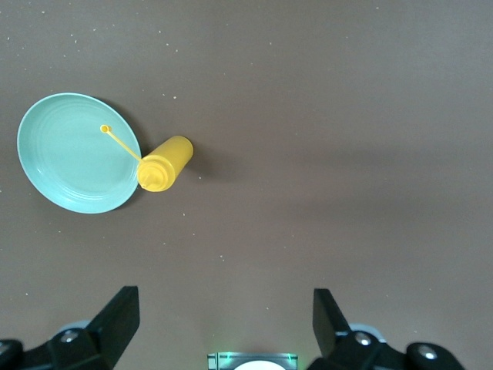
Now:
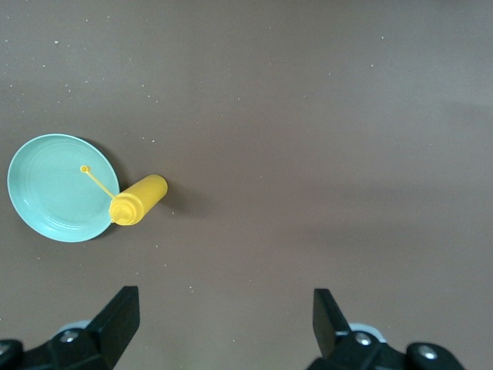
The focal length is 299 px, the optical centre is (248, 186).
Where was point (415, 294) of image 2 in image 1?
[461, 256]
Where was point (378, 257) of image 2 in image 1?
[423, 218]
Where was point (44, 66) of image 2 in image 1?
[43, 12]
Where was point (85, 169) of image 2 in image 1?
[106, 129]
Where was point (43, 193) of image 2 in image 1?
[57, 161]
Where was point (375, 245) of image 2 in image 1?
[420, 205]
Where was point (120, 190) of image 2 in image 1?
[143, 154]
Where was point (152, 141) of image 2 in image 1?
[174, 97]
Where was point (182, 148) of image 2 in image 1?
[207, 104]
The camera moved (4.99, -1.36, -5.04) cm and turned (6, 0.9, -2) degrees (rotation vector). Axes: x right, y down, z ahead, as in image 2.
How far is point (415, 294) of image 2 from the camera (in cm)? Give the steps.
Match in image 1: (461, 256)
Lens distortion: small
With the camera's turn undone = (461, 256) rotated by (-6, -0.9, 2) degrees = (457, 297)
Disparity in x = 457 − 415 = 42 px
Pixels from centre = 457 − 248 = 209 px
Depth = (focal length × move right − pixels from centre × move ahead) ÷ disparity = (299 × 4.99 − 209 × (-5.04)) ÷ 42 = (1492.01 − (-1053.36)) ÷ 42 = 2545.37 ÷ 42 = 60.6 cm
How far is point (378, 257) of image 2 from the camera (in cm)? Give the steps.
Match in image 1: (423, 218)
Lens distortion: small
With the camera's turn undone = (423, 218) rotated by (-6, -0.9, 2) degrees = (418, 256)
Disparity in x = 418 − 378 = 40 px
Pixels from centre = 418 − 248 = 170 px
Depth = (focal length × move right − pixels from centre × move ahead) ÷ disparity = (299 × 4.99 − 170 × (-5.04)) ÷ 40 = (1492.01 − (-856.8)) ÷ 40 = 2348.81 ÷ 40 = 58.7 cm
